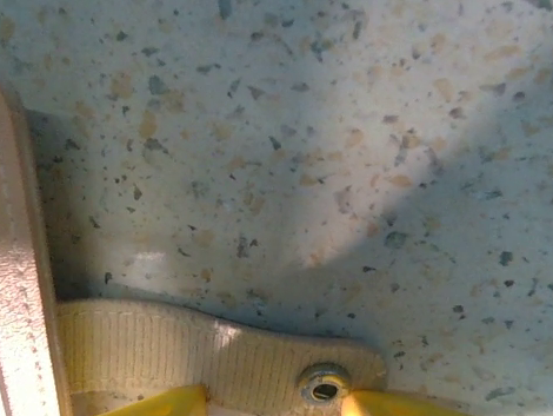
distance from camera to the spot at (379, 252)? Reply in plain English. 7.7 cm, roughly.
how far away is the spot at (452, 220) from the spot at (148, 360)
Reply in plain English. Just about 6.3 cm.
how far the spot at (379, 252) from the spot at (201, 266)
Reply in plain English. Approximately 3.2 cm.
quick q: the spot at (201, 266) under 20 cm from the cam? Yes
